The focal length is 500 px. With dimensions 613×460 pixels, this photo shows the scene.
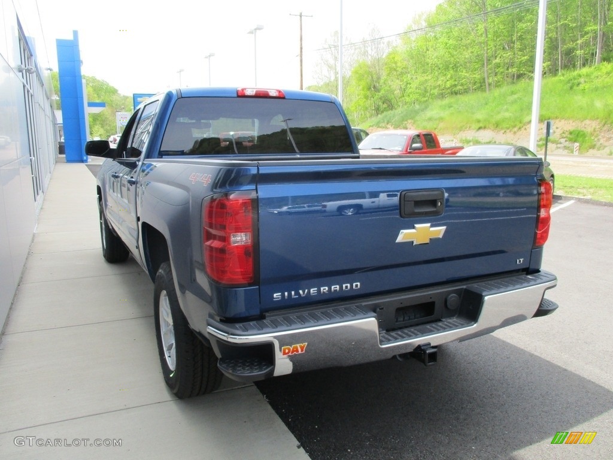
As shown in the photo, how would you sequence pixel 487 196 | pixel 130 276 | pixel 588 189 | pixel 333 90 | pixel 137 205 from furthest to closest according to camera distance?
1. pixel 333 90
2. pixel 588 189
3. pixel 130 276
4. pixel 137 205
5. pixel 487 196

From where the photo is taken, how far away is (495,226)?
308 centimetres

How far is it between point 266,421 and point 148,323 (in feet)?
6.69

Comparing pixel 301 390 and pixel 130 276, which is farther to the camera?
pixel 130 276

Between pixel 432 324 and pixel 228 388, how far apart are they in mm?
1508

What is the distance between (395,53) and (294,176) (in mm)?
73306

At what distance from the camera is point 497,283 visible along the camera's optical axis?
3109mm

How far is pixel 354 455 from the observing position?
278 centimetres

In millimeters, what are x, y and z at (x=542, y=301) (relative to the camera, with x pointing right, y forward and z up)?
(1571, 3320, -476)

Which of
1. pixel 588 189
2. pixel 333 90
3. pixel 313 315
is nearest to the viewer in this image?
pixel 313 315

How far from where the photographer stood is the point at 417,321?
2918 millimetres

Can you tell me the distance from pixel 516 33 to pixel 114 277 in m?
63.2

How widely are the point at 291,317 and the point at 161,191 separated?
1.27 metres

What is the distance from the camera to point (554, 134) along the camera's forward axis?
41031 mm

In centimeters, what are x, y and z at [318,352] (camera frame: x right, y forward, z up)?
(6, 247, -61)

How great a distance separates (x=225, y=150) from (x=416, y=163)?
75.6 inches

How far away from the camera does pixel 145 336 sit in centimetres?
437

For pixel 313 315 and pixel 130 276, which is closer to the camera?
pixel 313 315

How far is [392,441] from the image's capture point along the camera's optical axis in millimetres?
2904

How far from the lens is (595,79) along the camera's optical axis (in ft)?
147

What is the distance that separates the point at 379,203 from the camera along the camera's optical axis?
2648 mm

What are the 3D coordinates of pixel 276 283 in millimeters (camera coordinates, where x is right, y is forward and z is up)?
(-147, 2479, -266)

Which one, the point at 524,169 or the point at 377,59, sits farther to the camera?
the point at 377,59
